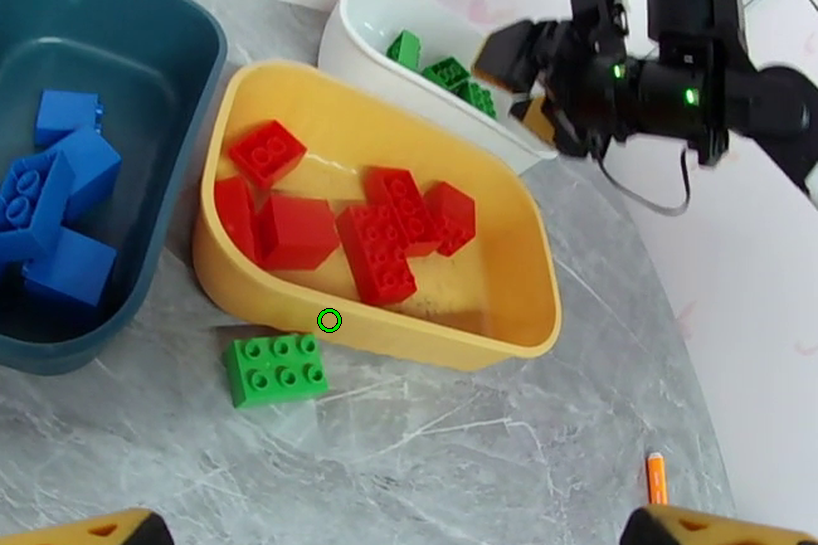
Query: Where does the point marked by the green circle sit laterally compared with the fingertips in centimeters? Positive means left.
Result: 3.7
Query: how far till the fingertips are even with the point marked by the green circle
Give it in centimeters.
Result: 16.8
